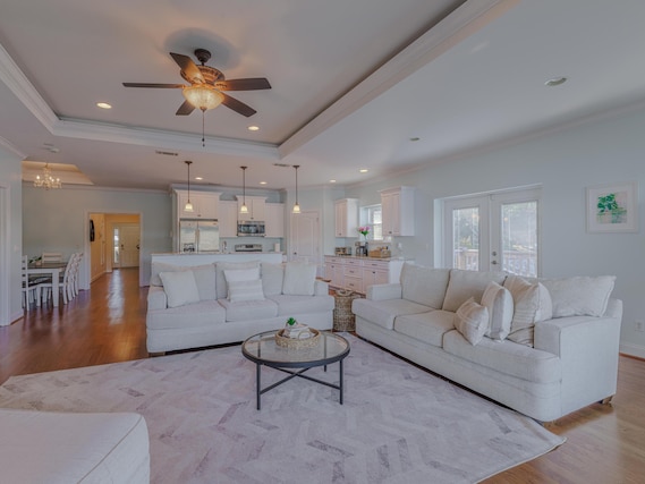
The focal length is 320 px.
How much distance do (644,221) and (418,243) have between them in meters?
3.19

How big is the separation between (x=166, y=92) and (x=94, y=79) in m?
0.66

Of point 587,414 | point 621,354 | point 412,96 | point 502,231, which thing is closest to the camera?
point 587,414

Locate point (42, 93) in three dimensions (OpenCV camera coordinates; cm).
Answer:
(-310, -164, 340)

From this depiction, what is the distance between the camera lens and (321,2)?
2.22 meters

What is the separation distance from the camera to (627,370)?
10.9 feet

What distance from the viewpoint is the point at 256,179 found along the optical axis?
24.1 ft

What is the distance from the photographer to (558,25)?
2232 millimetres

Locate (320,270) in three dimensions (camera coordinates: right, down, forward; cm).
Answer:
(-8, 75, 843)

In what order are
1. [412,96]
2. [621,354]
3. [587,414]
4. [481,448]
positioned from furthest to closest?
[621,354], [412,96], [587,414], [481,448]

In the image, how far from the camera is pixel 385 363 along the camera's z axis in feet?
10.9

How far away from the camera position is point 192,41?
2609 mm

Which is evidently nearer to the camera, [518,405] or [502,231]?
[518,405]

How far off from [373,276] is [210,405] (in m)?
4.74

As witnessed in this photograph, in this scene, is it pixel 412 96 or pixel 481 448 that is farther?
pixel 412 96

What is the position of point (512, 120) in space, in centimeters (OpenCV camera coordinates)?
(228, -146, 397)

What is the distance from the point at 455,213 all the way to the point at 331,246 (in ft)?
11.3

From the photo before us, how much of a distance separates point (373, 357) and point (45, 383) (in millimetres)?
3085

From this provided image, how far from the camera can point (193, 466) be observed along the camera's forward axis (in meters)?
1.79

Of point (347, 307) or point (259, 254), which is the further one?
point (259, 254)

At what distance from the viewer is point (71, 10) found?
7.25 feet

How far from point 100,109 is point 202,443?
13.2 feet

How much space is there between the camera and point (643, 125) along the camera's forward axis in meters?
3.60
